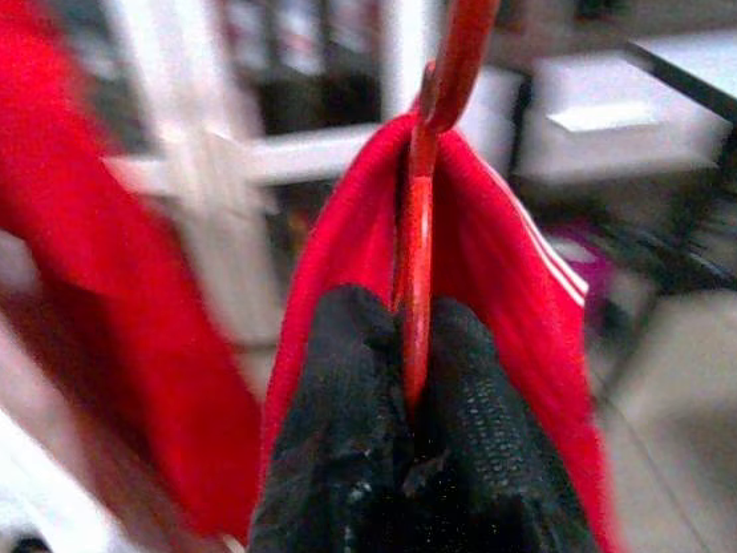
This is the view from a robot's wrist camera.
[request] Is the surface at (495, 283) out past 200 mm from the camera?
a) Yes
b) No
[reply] b)
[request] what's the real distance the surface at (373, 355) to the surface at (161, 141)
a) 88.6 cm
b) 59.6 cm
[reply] a)
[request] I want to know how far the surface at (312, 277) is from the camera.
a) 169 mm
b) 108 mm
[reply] b)
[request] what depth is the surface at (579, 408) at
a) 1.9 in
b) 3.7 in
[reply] b)
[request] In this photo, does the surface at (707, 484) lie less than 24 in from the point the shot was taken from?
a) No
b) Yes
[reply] a)
